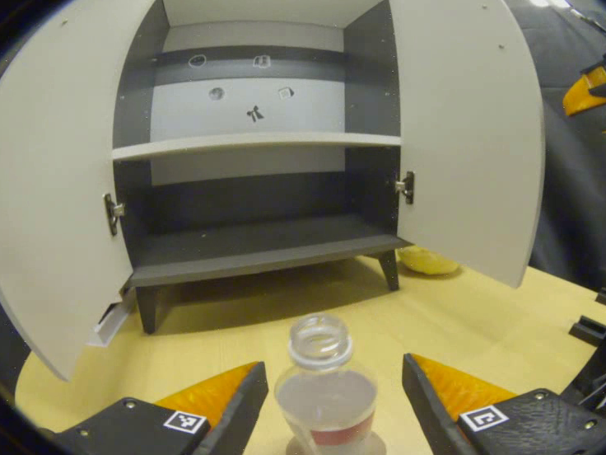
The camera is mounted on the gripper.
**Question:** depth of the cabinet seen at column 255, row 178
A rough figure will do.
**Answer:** about 62cm

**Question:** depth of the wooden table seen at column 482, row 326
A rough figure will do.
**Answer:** about 35cm

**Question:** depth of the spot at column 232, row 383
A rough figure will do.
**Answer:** about 11cm

